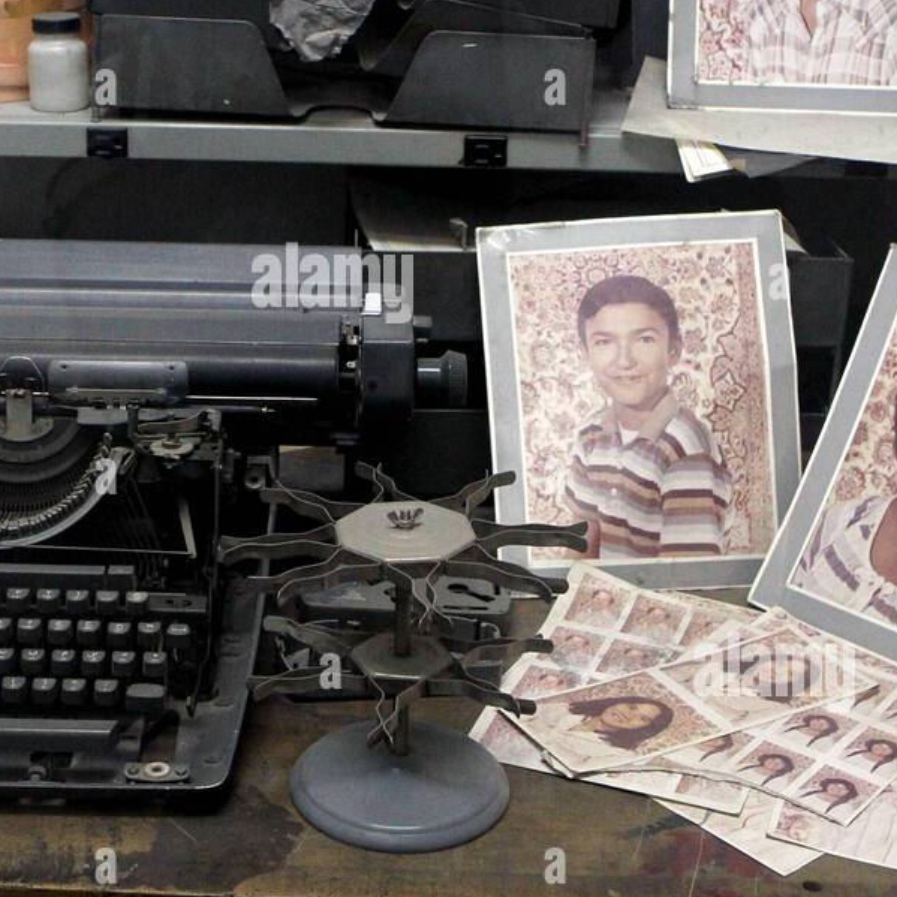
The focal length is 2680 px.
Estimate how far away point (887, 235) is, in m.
1.696
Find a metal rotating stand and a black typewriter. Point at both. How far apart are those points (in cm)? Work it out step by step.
Metal rotating stand: at (402, 661), depth ≈ 144.8 cm
Black typewriter: at (12, 500), depth ≈ 152.6 cm
Difference across the image ≈ 23.4 cm
Depth difference = 152.6 − 144.8 = 7.8 cm
Straight-line distance = √(difference across the image² + depth difference²) = √(23.4² + 7.8²) = 24.7 cm
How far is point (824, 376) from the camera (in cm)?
169.7
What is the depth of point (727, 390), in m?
1.694
